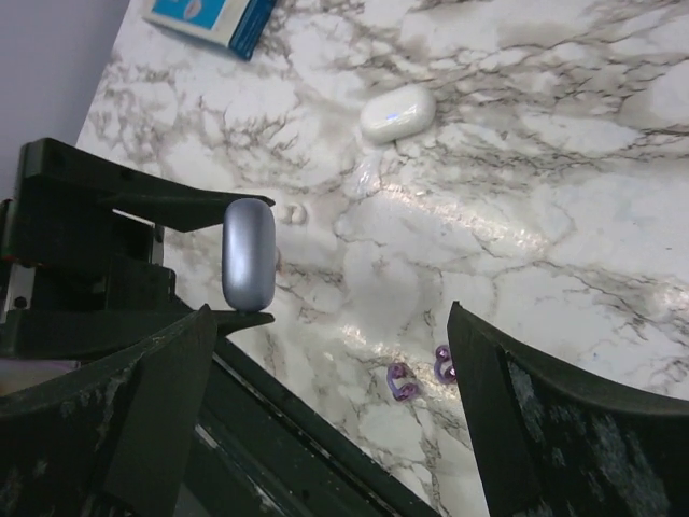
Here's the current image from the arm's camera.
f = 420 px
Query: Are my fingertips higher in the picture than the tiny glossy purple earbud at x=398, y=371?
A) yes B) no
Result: A)
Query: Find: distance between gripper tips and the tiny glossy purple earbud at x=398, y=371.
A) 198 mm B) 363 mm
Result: A)
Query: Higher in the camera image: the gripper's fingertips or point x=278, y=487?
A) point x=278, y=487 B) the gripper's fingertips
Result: B)
